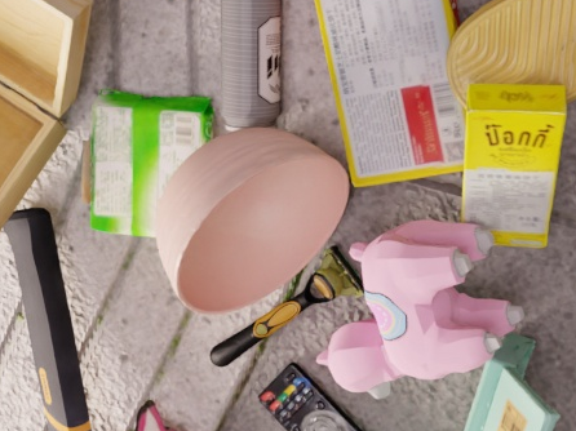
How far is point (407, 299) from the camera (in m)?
0.81
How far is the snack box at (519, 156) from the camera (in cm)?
78.7
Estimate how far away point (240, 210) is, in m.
0.81
